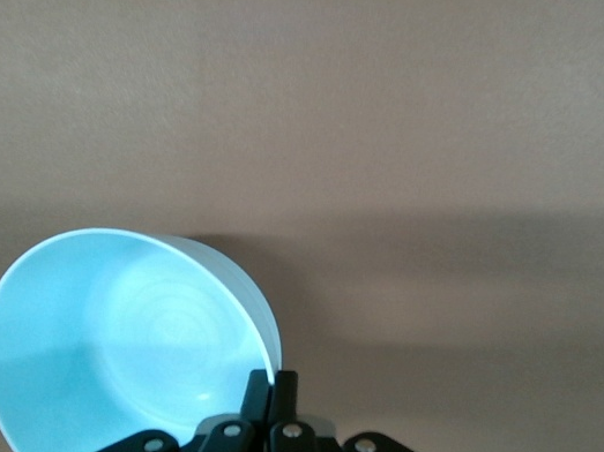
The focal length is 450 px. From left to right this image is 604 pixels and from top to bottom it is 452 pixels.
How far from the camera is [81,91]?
198 mm

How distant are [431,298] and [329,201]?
0.217ft

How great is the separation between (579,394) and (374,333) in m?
0.105

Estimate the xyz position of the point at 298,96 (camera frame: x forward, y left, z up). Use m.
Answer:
(0.196, 0.002, 0.056)

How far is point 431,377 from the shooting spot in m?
0.214

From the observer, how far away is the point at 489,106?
7.62 inches

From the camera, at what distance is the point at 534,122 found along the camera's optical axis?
0.194 meters

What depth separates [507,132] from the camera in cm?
19.5

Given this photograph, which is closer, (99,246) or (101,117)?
(99,246)

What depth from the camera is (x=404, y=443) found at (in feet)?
0.722

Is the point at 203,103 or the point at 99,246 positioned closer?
the point at 99,246

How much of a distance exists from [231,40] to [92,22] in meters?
0.060

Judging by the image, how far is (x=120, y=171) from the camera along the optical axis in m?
0.203

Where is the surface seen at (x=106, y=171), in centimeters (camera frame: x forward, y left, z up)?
(20.3, 8.9, 2.5)

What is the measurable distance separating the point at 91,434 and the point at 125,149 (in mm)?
121

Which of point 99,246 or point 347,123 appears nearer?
point 99,246

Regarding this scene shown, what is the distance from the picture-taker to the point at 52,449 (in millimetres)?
165

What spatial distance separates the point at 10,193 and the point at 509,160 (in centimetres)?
22.7

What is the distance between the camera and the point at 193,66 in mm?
195

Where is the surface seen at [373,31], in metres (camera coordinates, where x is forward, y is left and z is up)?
(0.190, -0.030, 0.083)

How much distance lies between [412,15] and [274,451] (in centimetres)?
17.4
